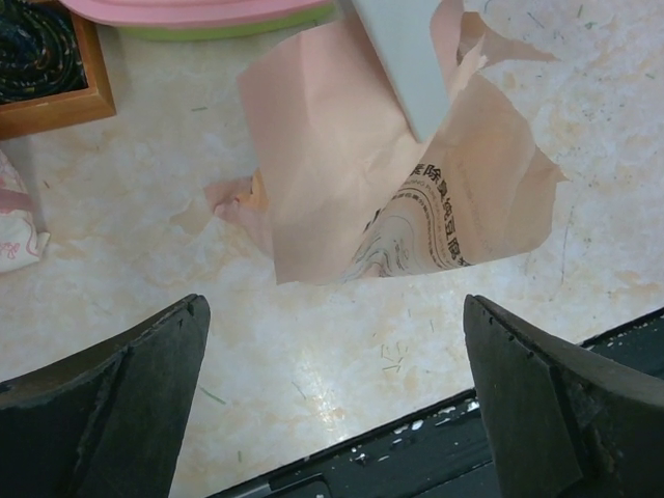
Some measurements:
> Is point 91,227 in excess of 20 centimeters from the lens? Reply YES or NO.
YES.
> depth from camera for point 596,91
It's 47.4 centimeters away.
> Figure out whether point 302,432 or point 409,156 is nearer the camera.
I'd say point 409,156.
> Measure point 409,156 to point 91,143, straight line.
Close to 34.9 centimeters.
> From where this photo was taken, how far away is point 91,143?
Approximately 41.6 centimeters.
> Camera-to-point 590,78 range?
The camera is 47.4 centimeters from point 590,78.
